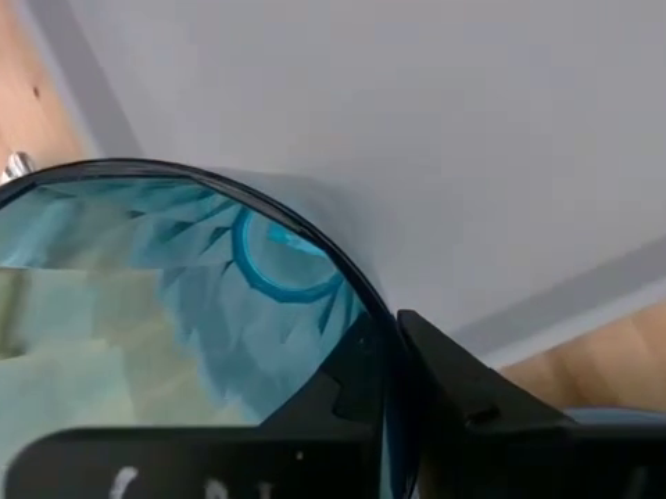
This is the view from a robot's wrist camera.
Operator: Estimate the depth separation of pixel x=321, y=118 relative to pixel x=308, y=402. Roughly is fine.
Robot: ~172 mm
Operator: please estimate depth for pixel x=484, y=88
Roughly is fine.
Robot: ~212 mm
Operator: Give me the range from the camera to pixel x=317, y=185. Roughly is fine.
Robot: ~238 mm
Operator: At what distance from the camera does pixel x=472, y=161 appear? Roughly is fine.
Robot: ~216 mm
Operator: In this picture, how far from the camera is pixel x=25, y=65? Roughly is fine.
Robot: ~286 mm
